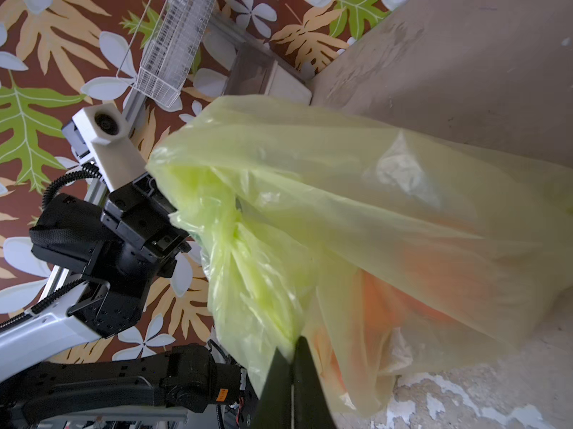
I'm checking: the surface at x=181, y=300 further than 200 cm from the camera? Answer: No.
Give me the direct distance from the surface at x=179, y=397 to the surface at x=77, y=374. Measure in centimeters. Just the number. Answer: 15.6
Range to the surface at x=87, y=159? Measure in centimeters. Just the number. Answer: 23.1
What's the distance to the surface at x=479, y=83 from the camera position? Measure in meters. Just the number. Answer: 0.267
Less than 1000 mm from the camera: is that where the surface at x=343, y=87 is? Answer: Yes.
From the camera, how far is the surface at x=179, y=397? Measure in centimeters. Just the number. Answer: 39.1
